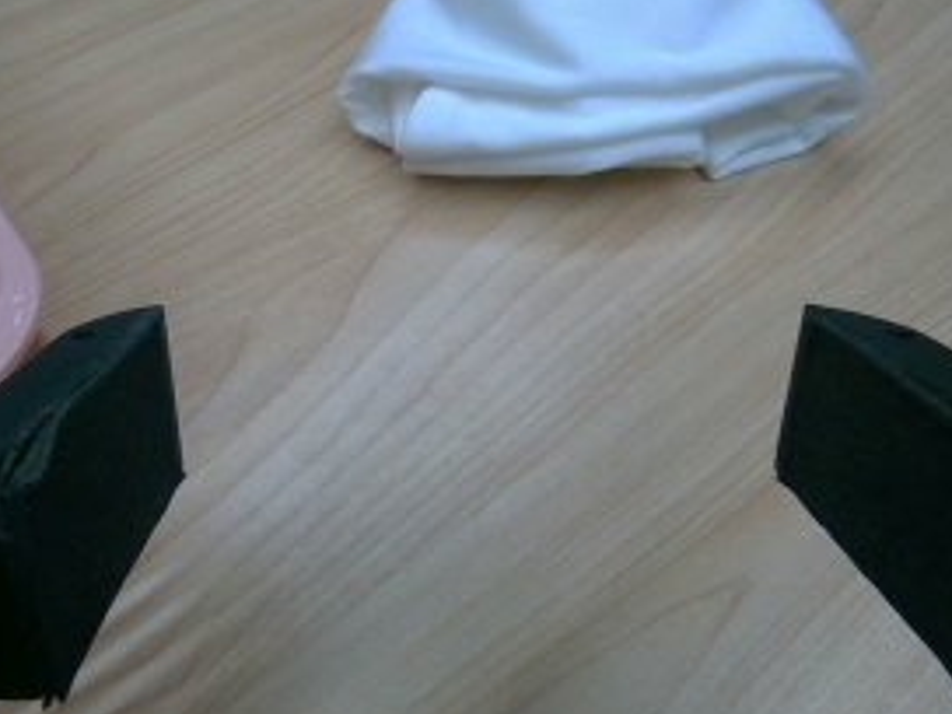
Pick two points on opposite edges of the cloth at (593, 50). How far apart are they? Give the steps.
True size ~ 14.1 cm
Endpoints: (365, 50), (852, 50)
Size in the image = 852 - 365 = 487 px
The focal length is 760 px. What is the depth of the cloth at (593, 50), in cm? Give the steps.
Depth = focal length * true size / size in the image = 760 * 14.1 / 487 = 22.0 cm
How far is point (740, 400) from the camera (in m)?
0.190
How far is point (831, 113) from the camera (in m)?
0.231
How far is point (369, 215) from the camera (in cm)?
23.3
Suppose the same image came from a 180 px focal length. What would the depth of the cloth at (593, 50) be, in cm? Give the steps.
Depth = focal length * true size / size in the image = 180 * 14.1 / 487 = 5.2 cm
